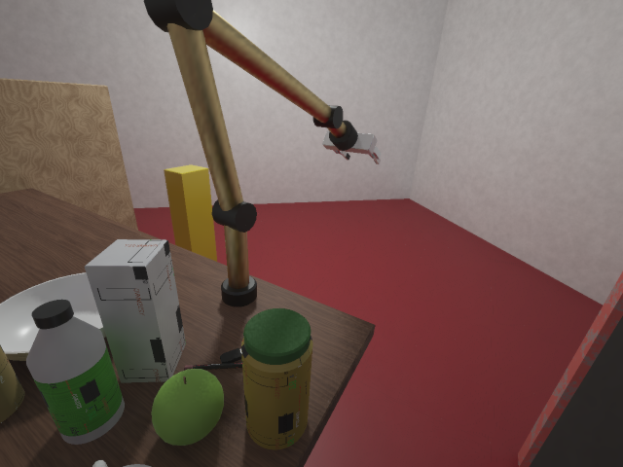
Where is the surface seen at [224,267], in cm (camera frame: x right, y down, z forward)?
(-20.9, 8.0, 69.5)

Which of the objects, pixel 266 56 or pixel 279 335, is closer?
pixel 279 335

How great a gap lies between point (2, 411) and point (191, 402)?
237mm

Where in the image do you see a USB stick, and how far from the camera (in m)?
(231, 356), 0.447 m

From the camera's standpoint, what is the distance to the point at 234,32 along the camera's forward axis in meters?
0.403

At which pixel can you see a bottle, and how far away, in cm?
[74, 374], 29.7 cm

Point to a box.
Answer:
(138, 308)

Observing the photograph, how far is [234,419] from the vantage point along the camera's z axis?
0.366 metres

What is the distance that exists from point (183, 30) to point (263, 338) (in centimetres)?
36.7

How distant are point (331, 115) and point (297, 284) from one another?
157.1 centimetres

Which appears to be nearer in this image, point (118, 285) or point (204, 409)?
point (204, 409)

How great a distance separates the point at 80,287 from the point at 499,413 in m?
1.624

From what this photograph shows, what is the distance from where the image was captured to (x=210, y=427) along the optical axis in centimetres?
32.6

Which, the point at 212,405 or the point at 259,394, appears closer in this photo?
the point at 259,394

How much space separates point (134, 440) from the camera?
1.112 feet

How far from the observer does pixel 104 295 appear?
344 millimetres

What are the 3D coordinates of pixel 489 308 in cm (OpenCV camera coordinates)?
(120.3, 51.1, 196.6)

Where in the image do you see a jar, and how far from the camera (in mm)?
[276, 377], 283 mm

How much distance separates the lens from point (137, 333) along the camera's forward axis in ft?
1.216

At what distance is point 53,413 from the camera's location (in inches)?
12.26

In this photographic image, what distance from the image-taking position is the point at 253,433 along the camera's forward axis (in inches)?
13.10
